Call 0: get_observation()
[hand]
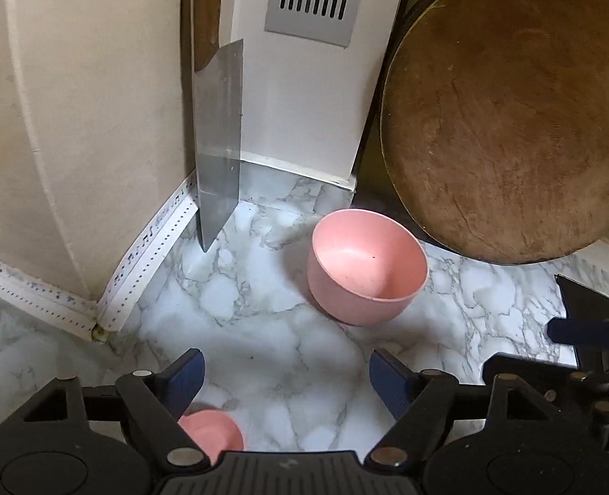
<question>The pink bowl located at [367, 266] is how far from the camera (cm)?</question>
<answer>37.5 cm</answer>
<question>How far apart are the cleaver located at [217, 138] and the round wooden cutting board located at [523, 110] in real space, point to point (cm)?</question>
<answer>29.6 cm</answer>
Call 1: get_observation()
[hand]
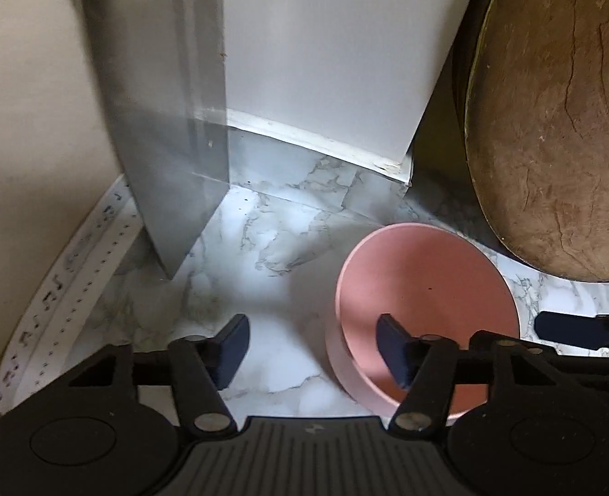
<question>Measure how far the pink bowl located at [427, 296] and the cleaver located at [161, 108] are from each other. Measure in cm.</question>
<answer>20.5 cm</answer>
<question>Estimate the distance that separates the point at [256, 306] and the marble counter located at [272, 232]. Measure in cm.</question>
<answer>6.0 cm</answer>
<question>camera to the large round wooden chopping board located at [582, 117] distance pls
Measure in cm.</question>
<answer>13.8 cm</answer>
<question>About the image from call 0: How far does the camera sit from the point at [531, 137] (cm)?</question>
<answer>29.1 cm</answer>
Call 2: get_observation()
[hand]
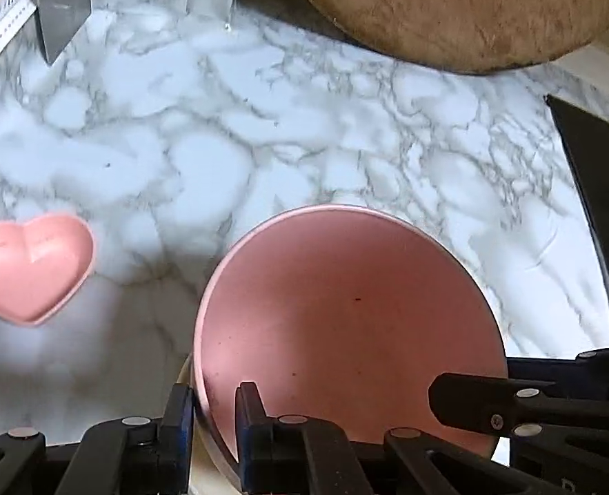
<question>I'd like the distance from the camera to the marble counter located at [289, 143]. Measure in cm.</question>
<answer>37.6 cm</answer>
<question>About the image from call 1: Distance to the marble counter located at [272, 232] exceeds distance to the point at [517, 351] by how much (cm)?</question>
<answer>16.8 cm</answer>
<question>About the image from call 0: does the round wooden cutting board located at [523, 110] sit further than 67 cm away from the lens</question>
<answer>No</answer>
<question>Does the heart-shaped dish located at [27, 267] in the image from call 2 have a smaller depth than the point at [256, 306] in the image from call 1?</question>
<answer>No</answer>
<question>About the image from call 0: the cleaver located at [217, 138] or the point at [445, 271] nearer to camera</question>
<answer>The cleaver located at [217, 138]</answer>
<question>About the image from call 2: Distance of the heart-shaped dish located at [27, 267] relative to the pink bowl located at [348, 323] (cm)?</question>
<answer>18.3 cm</answer>
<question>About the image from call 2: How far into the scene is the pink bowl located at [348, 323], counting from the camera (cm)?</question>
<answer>20.5 cm</answer>
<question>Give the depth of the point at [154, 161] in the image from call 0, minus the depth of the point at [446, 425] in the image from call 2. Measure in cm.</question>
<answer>7.2 cm</answer>
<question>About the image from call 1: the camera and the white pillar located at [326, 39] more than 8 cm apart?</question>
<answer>Yes</answer>
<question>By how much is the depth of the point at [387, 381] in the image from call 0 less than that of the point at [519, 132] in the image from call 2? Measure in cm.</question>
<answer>35.8 cm</answer>
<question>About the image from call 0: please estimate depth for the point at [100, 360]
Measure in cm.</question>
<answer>23.3 cm</answer>
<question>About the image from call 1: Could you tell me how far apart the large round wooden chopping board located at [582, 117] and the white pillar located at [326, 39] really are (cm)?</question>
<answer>15.7 cm</answer>
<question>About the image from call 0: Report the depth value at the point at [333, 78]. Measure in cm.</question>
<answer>31.1 cm</answer>
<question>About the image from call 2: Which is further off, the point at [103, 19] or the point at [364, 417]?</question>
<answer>The point at [103, 19]</answer>
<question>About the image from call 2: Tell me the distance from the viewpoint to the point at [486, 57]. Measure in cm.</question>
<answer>48.0 cm</answer>
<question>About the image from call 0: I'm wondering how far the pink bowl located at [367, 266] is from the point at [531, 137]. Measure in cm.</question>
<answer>23.0 cm</answer>
